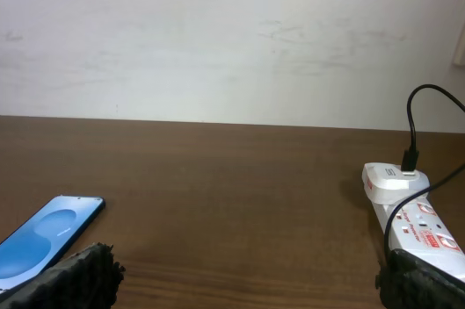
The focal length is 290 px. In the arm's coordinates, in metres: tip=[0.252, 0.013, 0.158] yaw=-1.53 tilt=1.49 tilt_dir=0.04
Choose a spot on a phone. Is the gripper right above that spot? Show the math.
Phone: at (32, 249)
Where the gripper would land: below the picture
Gap right in the picture ~ -0.239 m
Gap up in the picture ~ 0.150 m
Picture right, in the arm's axes = (cos(yaw), sin(yaw)) = (cos(-1.53), sin(-1.53)) = (0.041, -0.999)
Picture up, in the arm's axes = (-sin(yaw), cos(yaw)) = (0.999, 0.041)
Move = gap right * picture right + gap up * picture up = -0.239 * (0.041, -0.999) + 0.150 * (0.999, 0.041) = (0.140, 0.245) m
Goal = tip + move = (0.252, 0.013) + (0.140, 0.245) = (0.392, 0.258) m
Length of the move = sqrt(0.140**2 + 0.245**2) = 0.282 m
Lined up (within 0.02 m)? 0.282 >= 0.02, so no
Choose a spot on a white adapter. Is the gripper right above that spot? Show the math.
White adapter: at (418, 235)
Where the gripper would land: below the picture
Gap right in the picture ~ 0.176 m
Gap up in the picture ~ 0.159 m
Picture right, in the arm's axes = (cos(yaw), sin(yaw)) = (cos(-1.53), sin(-1.53)) = (0.041, -0.999)
Picture up, in the arm's axes = (-sin(yaw), cos(yaw)) = (0.999, 0.041)
Move = gap right * picture right + gap up * picture up = 0.176 * (0.041, -0.999) + 0.159 * (0.999, 0.041) = (0.166, -0.169) m
Goal = tip + move = (0.252, 0.013) + (0.166, -0.169) = (0.418, -0.156) m
Length of the move = sqrt(0.166**2 + (-0.169)**2) = 0.237 m
Lined up (within 0.02 m)? 0.237 >= 0.02, so no
